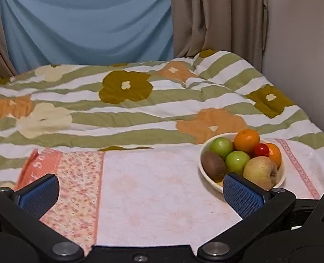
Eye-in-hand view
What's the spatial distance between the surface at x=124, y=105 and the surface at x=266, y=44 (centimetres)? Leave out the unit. 107.3
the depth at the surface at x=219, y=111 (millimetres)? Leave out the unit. 1039
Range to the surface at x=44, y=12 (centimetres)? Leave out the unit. 138.9
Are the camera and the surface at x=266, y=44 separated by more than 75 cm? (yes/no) Yes
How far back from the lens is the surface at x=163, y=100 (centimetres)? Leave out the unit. 108.0
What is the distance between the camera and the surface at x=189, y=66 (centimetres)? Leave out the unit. 144.4
